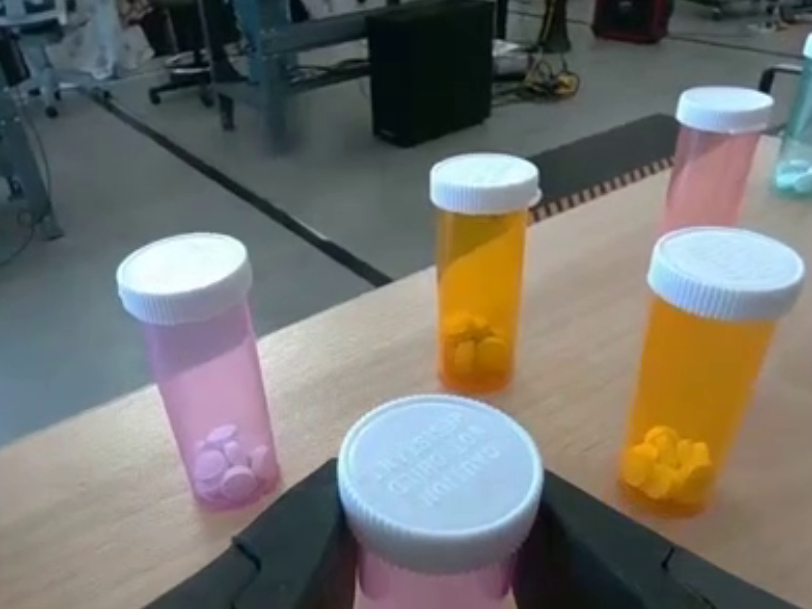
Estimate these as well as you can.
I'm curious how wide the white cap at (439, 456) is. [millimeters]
Just about 26 mm.

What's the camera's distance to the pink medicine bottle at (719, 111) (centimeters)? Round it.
Somewhere near 20 cm.

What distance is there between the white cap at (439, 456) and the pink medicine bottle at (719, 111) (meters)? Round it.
Approximately 0.17 m.

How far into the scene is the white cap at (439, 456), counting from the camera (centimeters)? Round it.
Estimated at 9 cm.

